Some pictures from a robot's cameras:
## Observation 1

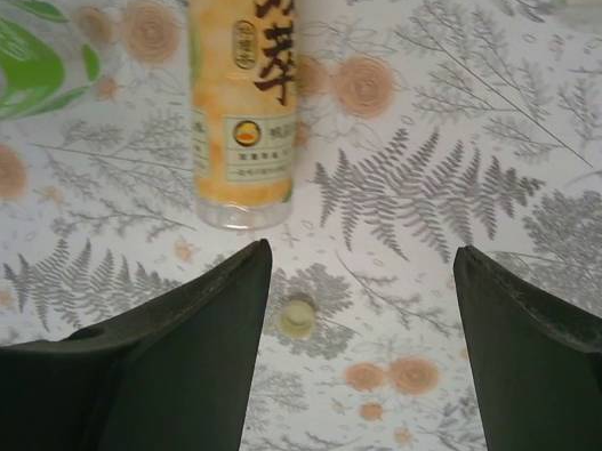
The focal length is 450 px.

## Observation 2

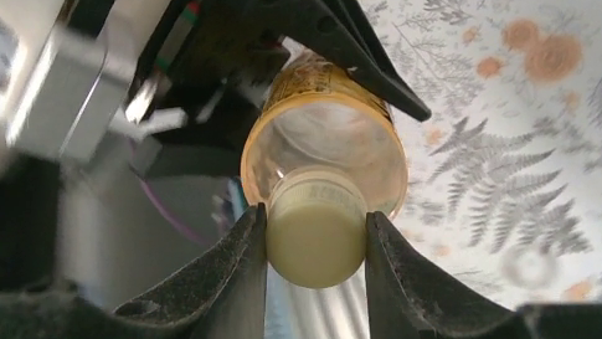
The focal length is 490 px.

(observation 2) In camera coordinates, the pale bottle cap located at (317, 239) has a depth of 0.115 metres.
